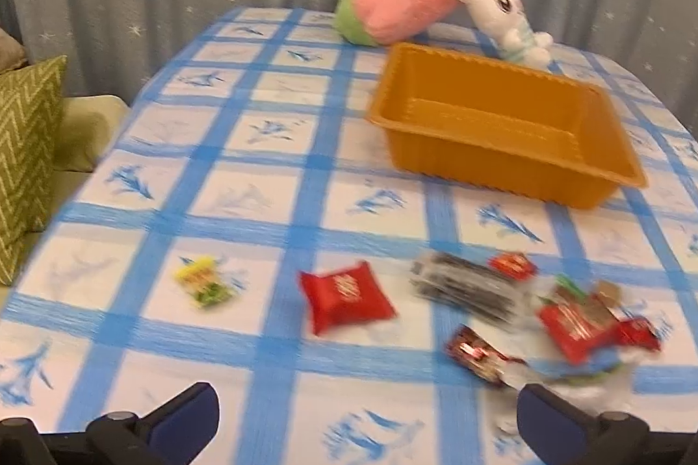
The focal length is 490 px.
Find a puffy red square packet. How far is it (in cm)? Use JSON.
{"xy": [344, 297], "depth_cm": 31.5}
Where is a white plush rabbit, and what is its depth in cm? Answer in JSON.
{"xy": [502, 16], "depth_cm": 62.0}
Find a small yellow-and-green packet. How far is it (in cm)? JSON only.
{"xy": [201, 282], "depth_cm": 33.4}
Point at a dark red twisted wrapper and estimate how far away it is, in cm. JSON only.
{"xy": [476, 354], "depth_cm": 30.6}
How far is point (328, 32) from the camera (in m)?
0.744
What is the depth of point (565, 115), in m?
0.551
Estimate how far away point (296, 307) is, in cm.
33.7
